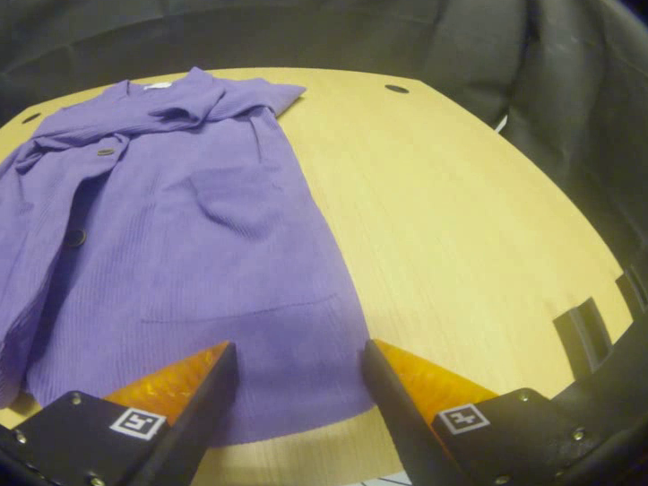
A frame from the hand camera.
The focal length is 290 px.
Give me the depth of the table at (470, 242). -> 0.23 m.
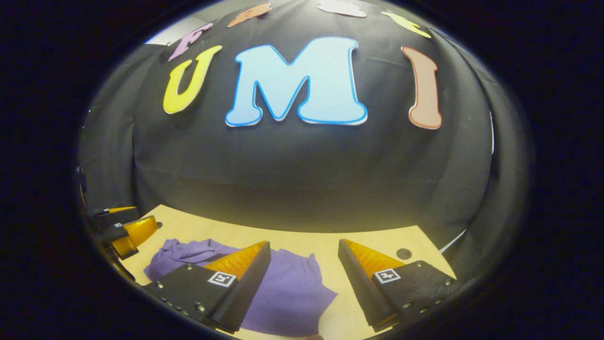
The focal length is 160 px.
Give me the depth of the pale wooden table at (311, 243). -> 0.39 m.
